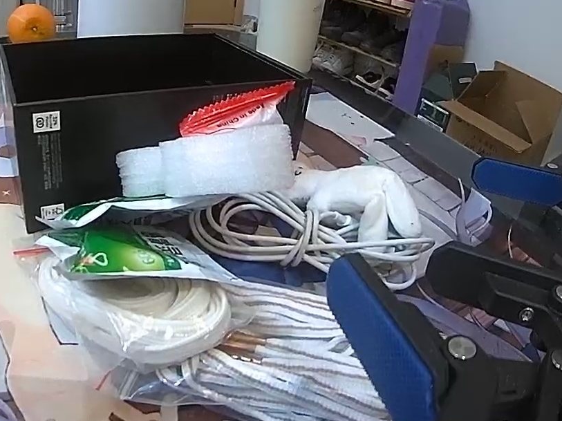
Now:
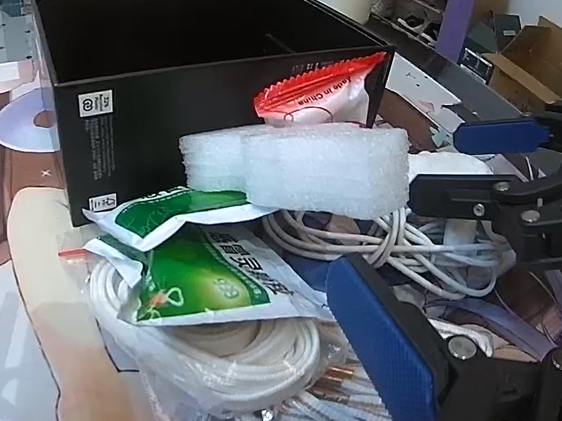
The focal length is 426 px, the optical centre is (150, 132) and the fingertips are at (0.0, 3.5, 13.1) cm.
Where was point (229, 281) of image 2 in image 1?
[148, 252]
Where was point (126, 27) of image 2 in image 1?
[76, 64]
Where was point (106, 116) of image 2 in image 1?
[54, 133]
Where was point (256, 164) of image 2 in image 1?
[170, 162]
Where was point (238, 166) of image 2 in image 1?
[160, 170]
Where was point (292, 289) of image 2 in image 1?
[206, 266]
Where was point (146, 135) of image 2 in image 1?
[89, 152]
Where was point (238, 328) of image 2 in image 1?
[157, 290]
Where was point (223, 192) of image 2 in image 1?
[151, 196]
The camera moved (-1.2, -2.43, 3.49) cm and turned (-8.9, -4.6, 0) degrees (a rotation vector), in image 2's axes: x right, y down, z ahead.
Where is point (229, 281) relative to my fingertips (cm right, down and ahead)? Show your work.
Match in image 1: (148, 252)
Lens distortion: small
Without the rotation = (148, 252) rotated by (8.9, 4.6, 0) degrees = (182, 183)
Parallax in y = 183 - 281 = -98 px
Pixels from centre = 183 - 132 = 51 px
Depth = (focal length * move down - pixels from centre * move ahead) / parallax = (426 * (-2.43) - 51 * 3.49) / (-98) = (-1035.18 - 177.99) / (-98) = -1213.17 / (-98) = 12.4 cm
Right of the camera ~ 2.4 cm
Down from the camera ~ 4.6 cm
Offset = (right, down, depth) - fingertips = (2.4, 4.6, 12.4) - (0.0, 3.5, 13.1) = (2.4, 1.1, -0.7) cm
Between the fingers? maybe
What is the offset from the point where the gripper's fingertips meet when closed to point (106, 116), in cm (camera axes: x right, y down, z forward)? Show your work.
Match in image 1: (54, 133)
Lens distortion: small
Without the rotation = (54, 133) rotated by (8.9, 4.6, 0) degrees = (89, 67)
Parallax in y = 67 - 116 = -49 px
Pixels from centre = 67 - 132 = -65 px
Depth = (focal length * move down - pixels from centre * move ahead) / parallax = (426 * (-2.43) - (-65) * 3.49) / (-49) = (-1035.18 - (-226.85)) / (-49) = -808.33 / (-49) = 16.5 cm
Right of the camera = (x - centre x) * depth / focal length = (106 - 150) * 16.5 / 426 = -1.7 cm
Down from the camera = (y - centre y) * depth / focal length = (116 - 132) * 16.5 / 426 = -0.6 cm
Offset = (right, down, depth) - fingertips = (-1.7, -0.6, 16.5) - (0.0, 3.5, 13.1) = (-1.7, -4.1, 3.4) cm
Between the fingers? no
